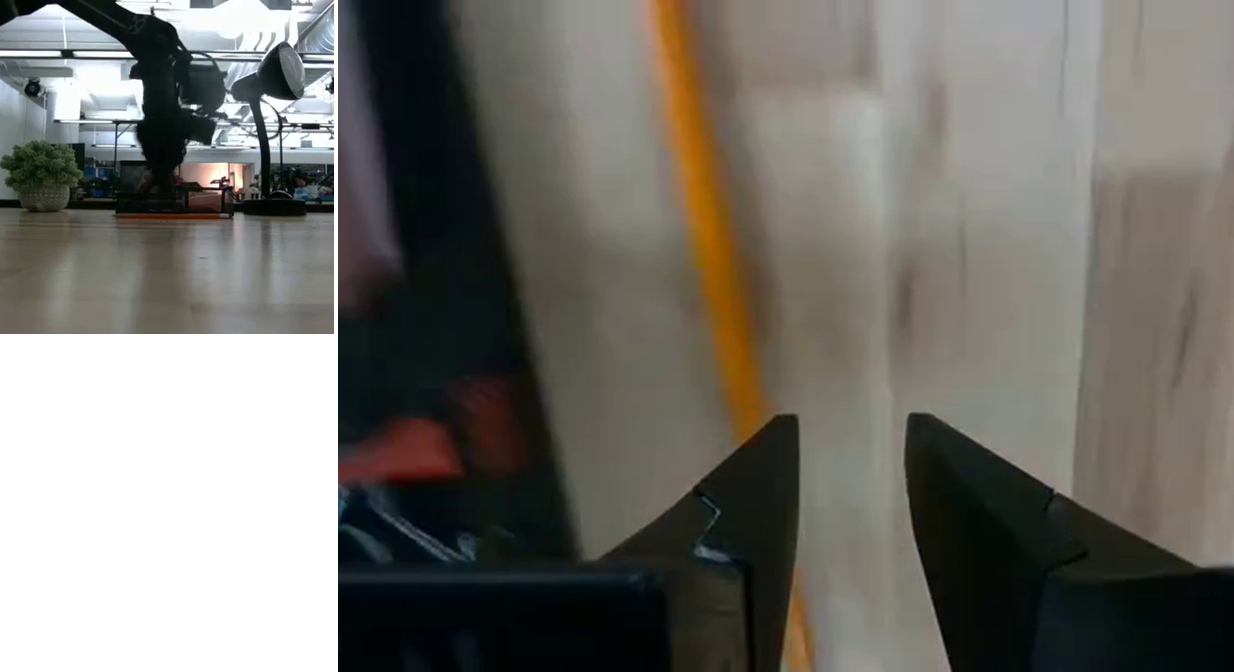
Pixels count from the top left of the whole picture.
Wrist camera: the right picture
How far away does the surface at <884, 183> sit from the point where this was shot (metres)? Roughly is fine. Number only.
0.12
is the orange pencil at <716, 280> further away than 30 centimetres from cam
No.
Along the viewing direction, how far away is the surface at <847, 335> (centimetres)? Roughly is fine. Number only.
13
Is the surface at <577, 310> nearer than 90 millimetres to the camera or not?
No.
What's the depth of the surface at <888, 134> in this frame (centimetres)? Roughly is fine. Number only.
12
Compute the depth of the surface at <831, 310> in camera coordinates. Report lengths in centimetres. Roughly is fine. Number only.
13
